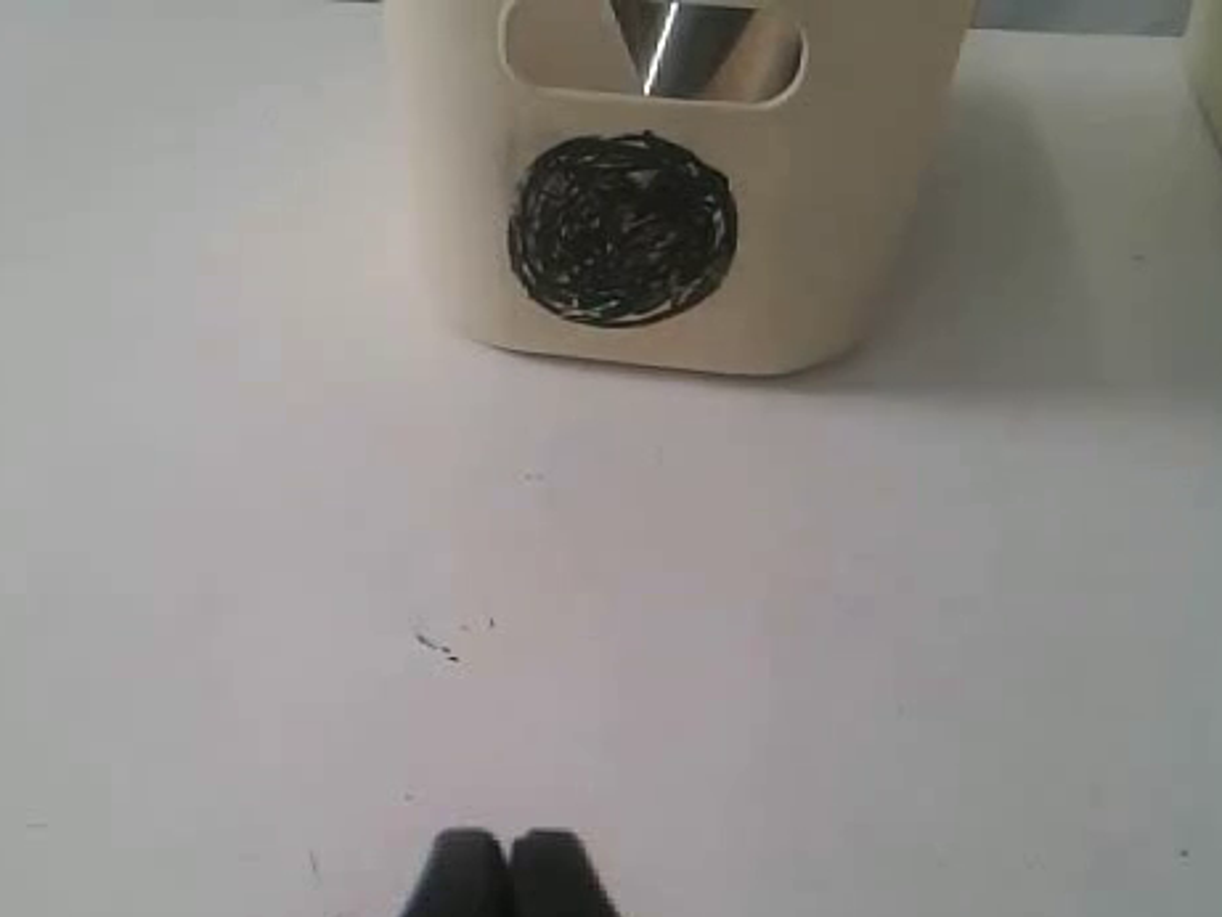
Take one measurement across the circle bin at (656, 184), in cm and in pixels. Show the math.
Actual size ~ 14.7 cm
Edge pixels: (414, 186), (915, 186)
Size in the image = 915 - 414 = 501 px
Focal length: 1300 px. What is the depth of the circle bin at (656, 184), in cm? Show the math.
Depth = focal length * actual size / size in the image = 1300 * 14.7 / 501 = 38.1 cm
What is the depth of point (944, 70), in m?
0.358
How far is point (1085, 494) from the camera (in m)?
0.385
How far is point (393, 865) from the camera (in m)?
0.282
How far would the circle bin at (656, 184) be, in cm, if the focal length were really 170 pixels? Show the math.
Depth = focal length * actual size / size in the image = 170 * 14.7 / 501 = 5.0 cm
